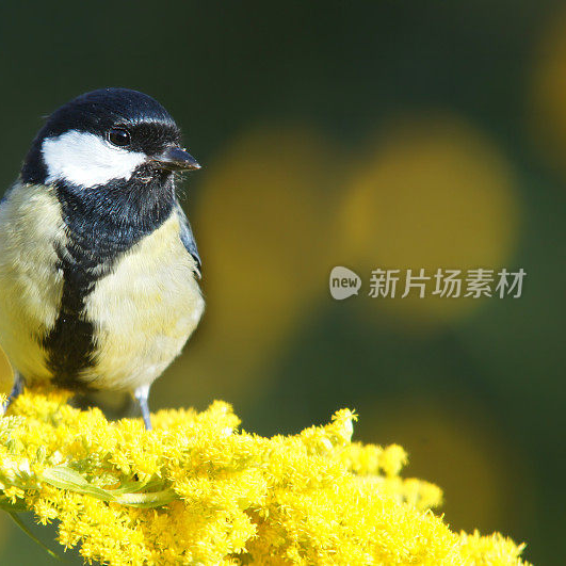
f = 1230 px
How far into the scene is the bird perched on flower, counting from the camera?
30.9 centimeters.

